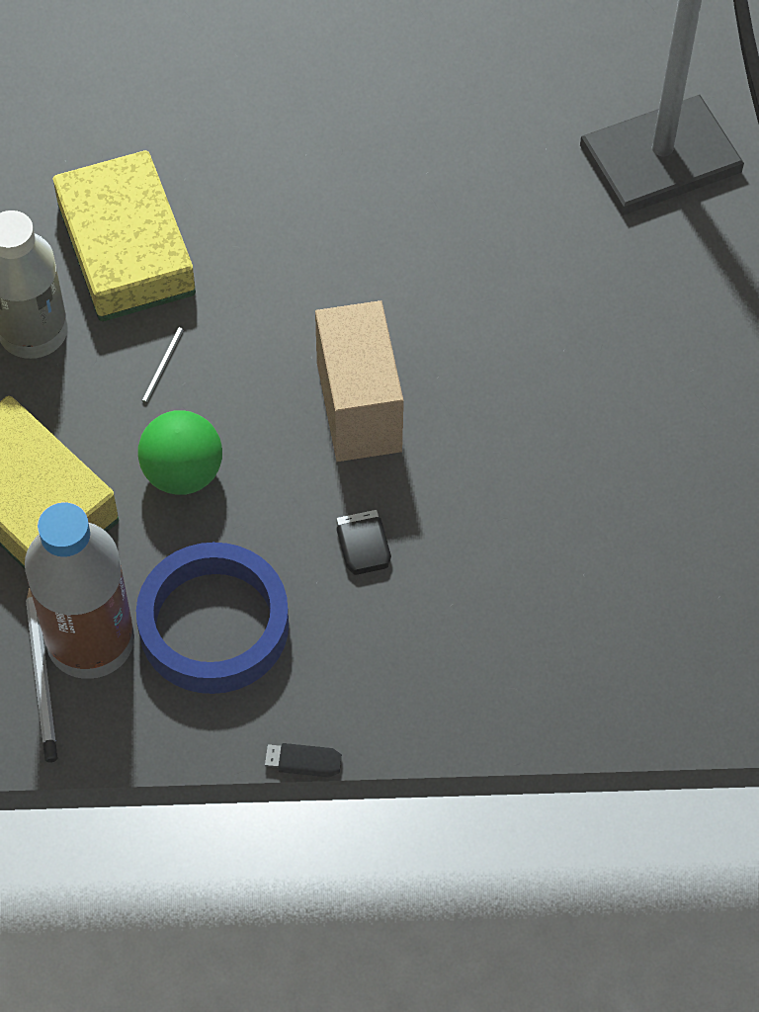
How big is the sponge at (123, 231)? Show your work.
Real span ≈ 11.4 cm
Endpoints: (99, 163), (150, 307)
Apparent span = sqrt((150 - 99)^2 + (307 - 163)^2) = 153 px
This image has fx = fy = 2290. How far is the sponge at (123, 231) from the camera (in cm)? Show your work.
Depth = focal length * real span / apparent span = 2290 * 11.4 / 153 = 170.6 cm
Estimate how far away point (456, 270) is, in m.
1.645
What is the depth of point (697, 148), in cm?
168.0
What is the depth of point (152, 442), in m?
1.514
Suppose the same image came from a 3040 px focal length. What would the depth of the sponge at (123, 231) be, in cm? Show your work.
Depth = focal length * real span / apparent span = 3040 * 11.4 / 153 = 226.5 cm
